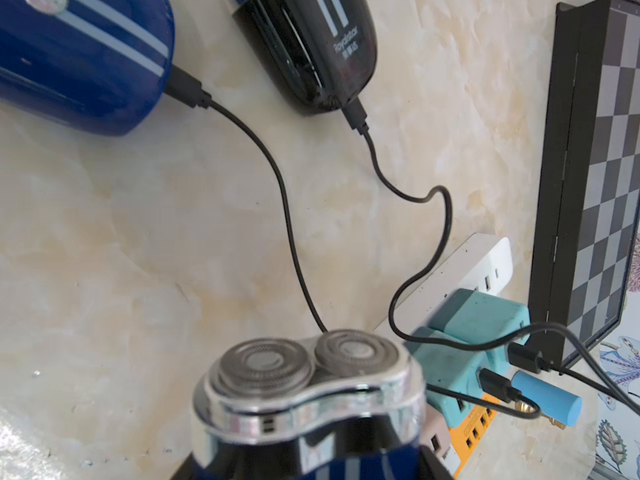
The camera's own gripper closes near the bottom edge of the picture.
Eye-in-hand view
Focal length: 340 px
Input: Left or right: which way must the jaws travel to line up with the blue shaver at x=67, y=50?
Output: For the blue shaver at x=67, y=50, it's left.
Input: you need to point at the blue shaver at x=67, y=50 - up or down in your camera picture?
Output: Direction: up.
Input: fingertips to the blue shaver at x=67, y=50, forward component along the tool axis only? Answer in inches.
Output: Close to 2.0 inches.
